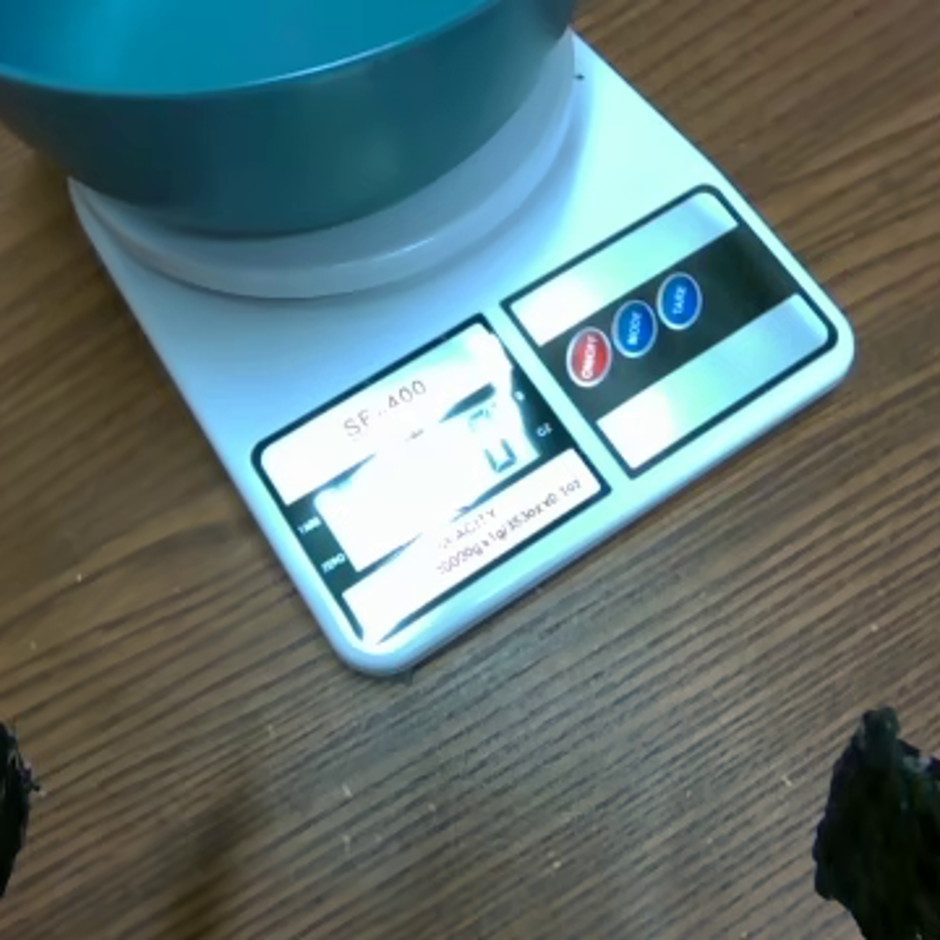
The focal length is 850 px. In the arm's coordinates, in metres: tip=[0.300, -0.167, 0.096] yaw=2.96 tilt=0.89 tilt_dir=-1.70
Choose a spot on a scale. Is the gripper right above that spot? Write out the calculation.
Scale: pixel (479, 364)
Spot straight below the gripper: (464, 816)
Gap right in the image ≈ 0.006 m
Gap up in the image ≈ 0.103 m
Image right, in the arm's axes = (cos(yaw), sin(yaw)) = (cos(2.96), sin(2.96)) = (-0.984, 0.181)
Image up, in the arm's axes = (-sin(yaw), cos(yaw)) = (-0.181, -0.984)
Move = gap right · image right + gap up · image up = 0.006 · (-0.984, 0.181) + 0.103 · (-0.181, -0.984) = (-0.025, -0.100) m
Goal = tip + move = (0.300, -0.167) + (-0.025, -0.100) = (0.275, -0.267) m
Distance to move = √((-0.025)² + (-0.100)²) = 0.103 m
Lined up (within 0.02 m)? 0.103 ≥ 0.02, so no
